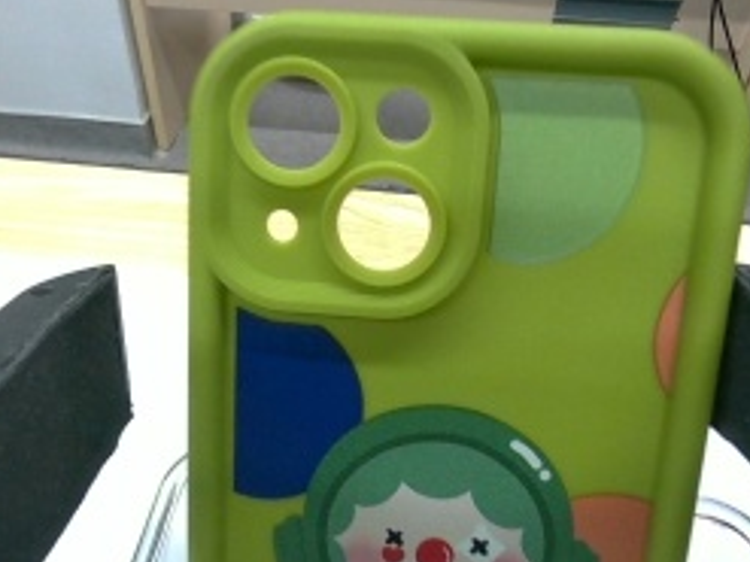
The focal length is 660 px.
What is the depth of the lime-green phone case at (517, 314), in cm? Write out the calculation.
Physical size ≈ 7.0 cm
Edge pixels: (192, 314), (727, 314)
Apparent size = 727 - 192 = 535 px
Depth = focal length * physical size / apparent size = 660 * 7.0 / 535 = 8.6 cm
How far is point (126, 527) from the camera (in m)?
0.178
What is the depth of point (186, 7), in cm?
128.1
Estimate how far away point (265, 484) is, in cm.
9.0
